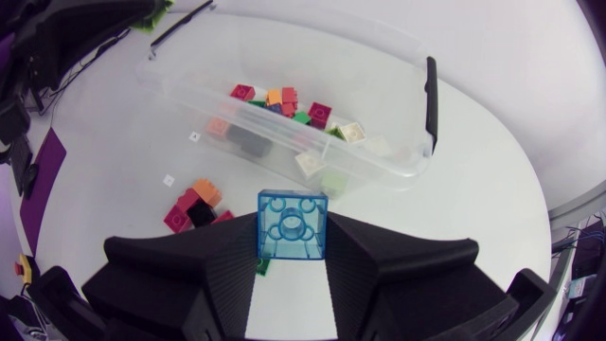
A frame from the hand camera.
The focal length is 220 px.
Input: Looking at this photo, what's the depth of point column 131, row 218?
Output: 0.267 m
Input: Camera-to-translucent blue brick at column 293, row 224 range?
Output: 0.095 m
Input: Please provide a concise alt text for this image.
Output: A black gripper holds a translucent blue brick above a white table with a clear container and colourful bricks.
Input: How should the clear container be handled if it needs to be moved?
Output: It should be kept level and lifted steadily so that the bricks inside do not spill.
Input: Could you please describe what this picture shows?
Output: The picture shows a wrist-level view of two black gripper fingers holding a translucent blue toy brick over a white table, where other coloured bricks lie both loose and inside a clear plastic container.
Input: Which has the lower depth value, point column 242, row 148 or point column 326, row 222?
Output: point column 326, row 222
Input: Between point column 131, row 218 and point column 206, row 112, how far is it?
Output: 0.265 m
